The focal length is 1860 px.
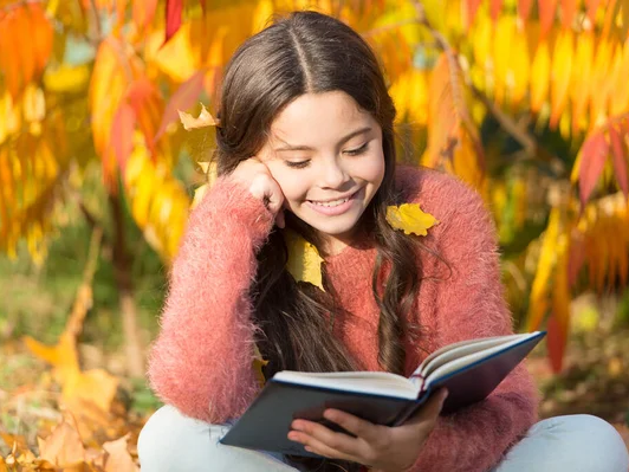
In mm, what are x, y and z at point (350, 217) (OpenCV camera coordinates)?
(68, -36, 3509)

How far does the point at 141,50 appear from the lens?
214 inches

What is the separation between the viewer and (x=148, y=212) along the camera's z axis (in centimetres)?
567

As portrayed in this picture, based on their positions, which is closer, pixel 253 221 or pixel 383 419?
pixel 383 419

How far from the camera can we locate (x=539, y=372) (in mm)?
7322

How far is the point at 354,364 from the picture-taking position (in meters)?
3.69

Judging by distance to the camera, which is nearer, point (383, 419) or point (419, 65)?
point (383, 419)

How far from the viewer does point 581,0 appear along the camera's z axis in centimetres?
561

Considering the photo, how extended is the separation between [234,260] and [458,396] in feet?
1.68

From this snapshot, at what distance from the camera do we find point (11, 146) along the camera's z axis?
507 cm

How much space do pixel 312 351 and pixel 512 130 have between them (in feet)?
9.35

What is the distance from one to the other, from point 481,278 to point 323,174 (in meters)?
0.42

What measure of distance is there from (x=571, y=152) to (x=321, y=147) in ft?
14.0

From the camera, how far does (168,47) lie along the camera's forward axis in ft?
17.0

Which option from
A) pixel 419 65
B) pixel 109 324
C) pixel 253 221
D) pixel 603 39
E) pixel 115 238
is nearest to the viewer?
pixel 253 221

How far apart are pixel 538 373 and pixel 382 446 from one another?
4.39 meters

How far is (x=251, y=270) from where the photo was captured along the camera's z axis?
3.42m

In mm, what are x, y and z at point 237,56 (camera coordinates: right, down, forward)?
(-153, -355, 3671)

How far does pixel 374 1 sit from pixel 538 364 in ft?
9.59

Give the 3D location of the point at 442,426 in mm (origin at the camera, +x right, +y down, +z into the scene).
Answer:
(226, 336, 3278)

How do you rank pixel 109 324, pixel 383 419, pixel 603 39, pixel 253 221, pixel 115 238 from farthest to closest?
pixel 109 324, pixel 115 238, pixel 603 39, pixel 253 221, pixel 383 419

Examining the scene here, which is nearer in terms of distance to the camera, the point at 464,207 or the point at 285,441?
the point at 285,441

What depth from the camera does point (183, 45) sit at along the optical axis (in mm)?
5132
